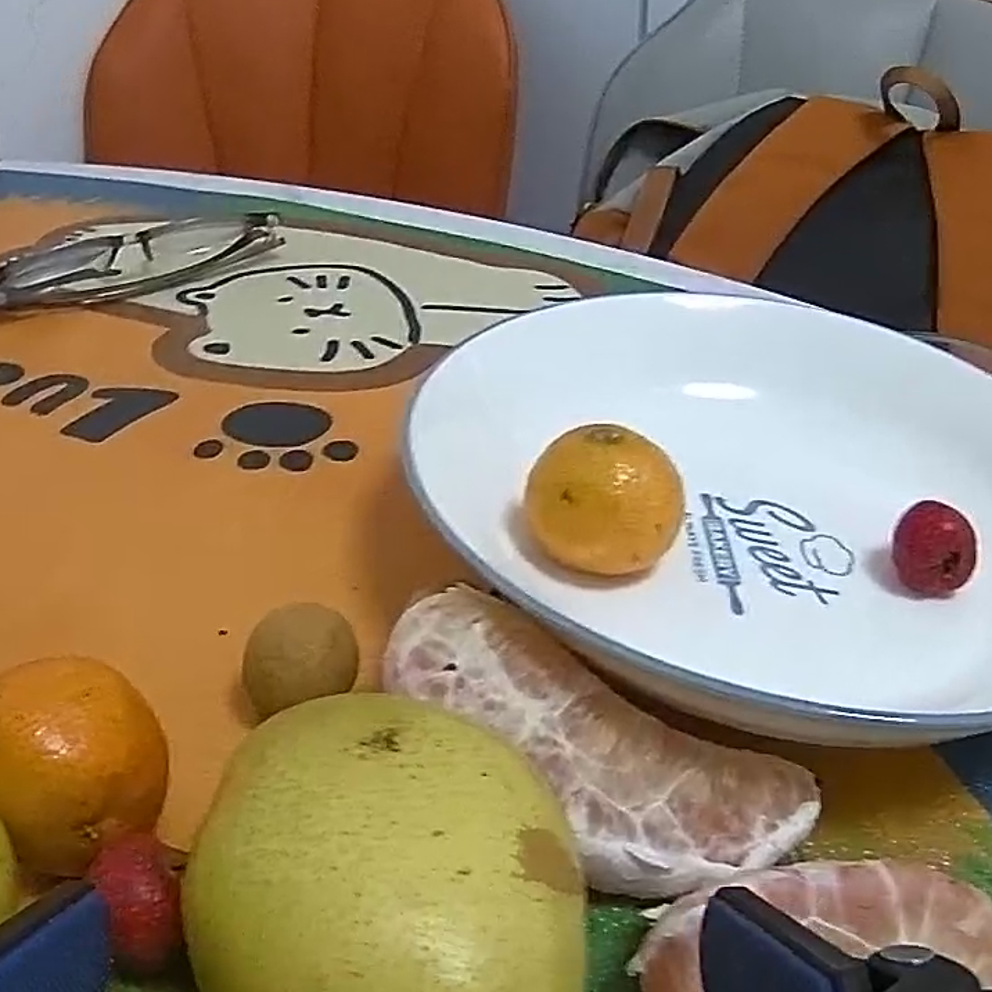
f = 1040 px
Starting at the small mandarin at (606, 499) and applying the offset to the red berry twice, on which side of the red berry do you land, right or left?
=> Right.
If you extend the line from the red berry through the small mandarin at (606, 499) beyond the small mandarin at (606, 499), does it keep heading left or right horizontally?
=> Left.
